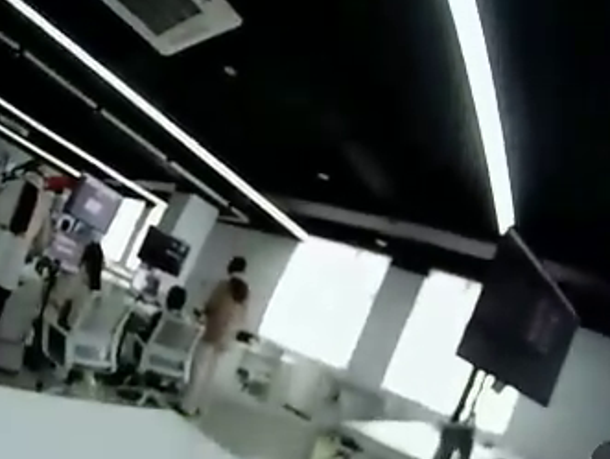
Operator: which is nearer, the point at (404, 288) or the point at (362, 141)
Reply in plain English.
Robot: I'd say the point at (362, 141).
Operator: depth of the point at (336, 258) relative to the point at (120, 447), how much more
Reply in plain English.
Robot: Something like 4.85m.
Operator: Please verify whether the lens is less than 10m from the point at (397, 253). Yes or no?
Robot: Yes.
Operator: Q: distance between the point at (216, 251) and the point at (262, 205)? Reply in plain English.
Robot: ~1.90m
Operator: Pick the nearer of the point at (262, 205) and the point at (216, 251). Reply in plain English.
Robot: The point at (262, 205) is closer.
